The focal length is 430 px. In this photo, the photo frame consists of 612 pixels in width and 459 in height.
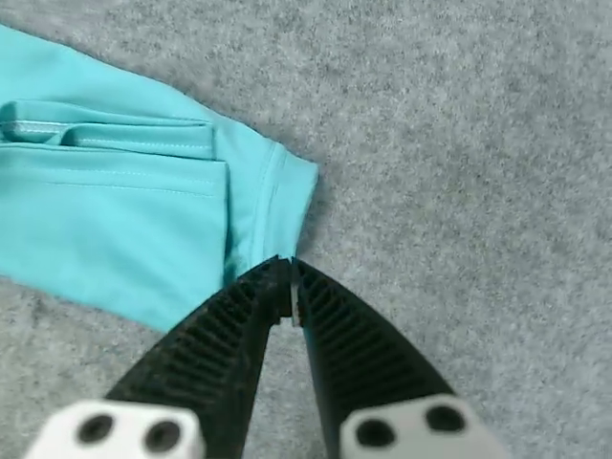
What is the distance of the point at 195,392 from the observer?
84 mm

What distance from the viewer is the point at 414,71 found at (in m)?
0.24

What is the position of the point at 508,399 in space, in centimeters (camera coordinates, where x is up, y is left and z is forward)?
(-11.0, -13.0, 27.3)

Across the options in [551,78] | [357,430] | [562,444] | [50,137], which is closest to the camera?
[357,430]

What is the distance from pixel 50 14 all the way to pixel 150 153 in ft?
0.26

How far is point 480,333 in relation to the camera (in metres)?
0.26

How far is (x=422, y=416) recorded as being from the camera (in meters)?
0.08

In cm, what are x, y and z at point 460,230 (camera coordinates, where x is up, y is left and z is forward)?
(-0.5, -9.3, 25.4)

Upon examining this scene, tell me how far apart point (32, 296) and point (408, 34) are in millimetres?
238

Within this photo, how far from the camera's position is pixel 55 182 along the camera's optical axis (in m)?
0.21

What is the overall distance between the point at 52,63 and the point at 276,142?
112mm

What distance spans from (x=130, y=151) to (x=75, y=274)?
66 millimetres

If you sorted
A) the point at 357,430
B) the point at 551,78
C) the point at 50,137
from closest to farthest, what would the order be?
the point at 357,430, the point at 50,137, the point at 551,78

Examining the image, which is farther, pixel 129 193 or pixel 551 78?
pixel 551 78

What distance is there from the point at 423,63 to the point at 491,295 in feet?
0.46

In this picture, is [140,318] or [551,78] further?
[551,78]

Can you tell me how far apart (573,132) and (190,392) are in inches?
10.54

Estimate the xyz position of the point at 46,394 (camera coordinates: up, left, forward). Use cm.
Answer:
(-8.9, 13.2, 22.5)

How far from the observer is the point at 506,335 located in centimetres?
26.7

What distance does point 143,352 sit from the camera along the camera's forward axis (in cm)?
23.2

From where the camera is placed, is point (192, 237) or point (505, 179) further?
point (505, 179)

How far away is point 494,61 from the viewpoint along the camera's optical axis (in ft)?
0.81

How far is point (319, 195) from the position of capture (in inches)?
9.35
